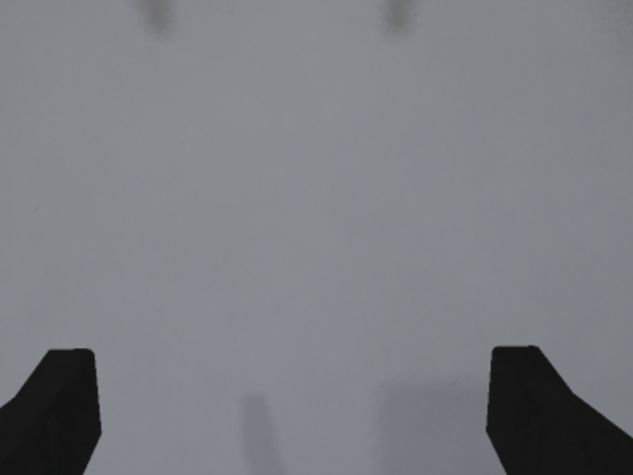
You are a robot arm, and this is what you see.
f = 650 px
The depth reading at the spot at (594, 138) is 24 cm.
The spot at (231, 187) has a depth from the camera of 24 cm.
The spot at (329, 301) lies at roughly 26 cm from the camera.
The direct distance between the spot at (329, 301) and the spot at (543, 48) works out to 12 cm.
